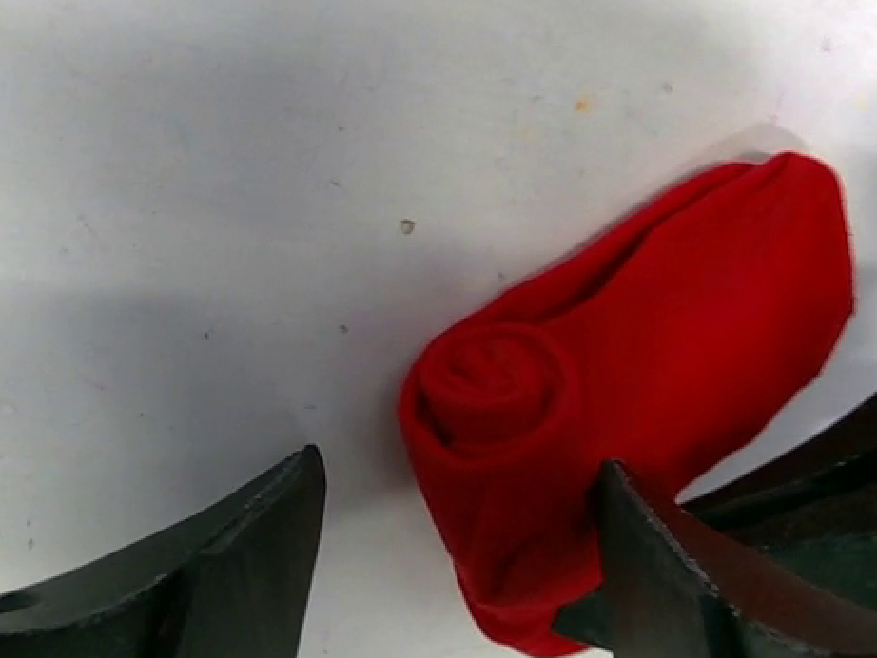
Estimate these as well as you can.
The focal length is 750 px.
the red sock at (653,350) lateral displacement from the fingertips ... 0.04 meters to the right
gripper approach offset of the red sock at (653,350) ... 0.03 meters
